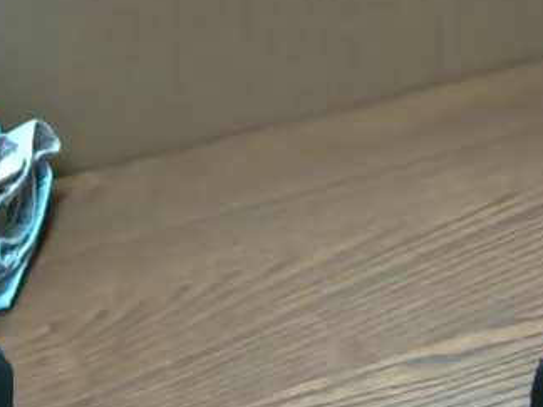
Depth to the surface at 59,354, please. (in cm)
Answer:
~36.5 centimeters.
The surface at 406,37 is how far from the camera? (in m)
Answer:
~0.616 meters.
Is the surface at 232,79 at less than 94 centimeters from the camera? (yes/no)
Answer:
Yes.
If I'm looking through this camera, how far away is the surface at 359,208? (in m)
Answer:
~0.459 meters.
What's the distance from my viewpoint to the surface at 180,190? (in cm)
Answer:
~53.7 centimeters.
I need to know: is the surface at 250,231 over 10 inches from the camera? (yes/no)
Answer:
Yes.
